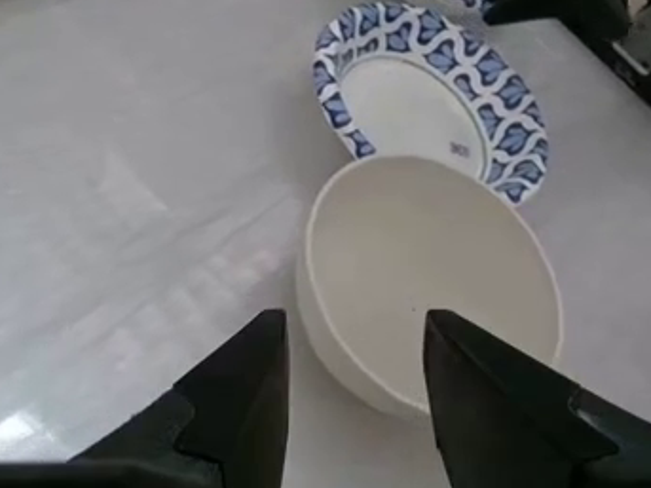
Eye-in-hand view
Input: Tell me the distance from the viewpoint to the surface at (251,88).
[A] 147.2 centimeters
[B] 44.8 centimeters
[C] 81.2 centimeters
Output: [B]
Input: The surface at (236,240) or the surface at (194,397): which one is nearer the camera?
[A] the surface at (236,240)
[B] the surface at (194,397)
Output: [B]
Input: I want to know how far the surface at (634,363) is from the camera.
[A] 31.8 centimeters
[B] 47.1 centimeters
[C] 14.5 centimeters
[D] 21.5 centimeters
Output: [B]
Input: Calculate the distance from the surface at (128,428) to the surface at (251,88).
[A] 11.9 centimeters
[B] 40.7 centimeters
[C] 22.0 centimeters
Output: [B]
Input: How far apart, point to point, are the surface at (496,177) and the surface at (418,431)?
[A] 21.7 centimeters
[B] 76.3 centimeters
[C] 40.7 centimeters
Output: [A]
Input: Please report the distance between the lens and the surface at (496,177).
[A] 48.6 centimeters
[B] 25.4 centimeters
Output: [A]
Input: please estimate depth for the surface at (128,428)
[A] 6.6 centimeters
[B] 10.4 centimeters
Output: [A]
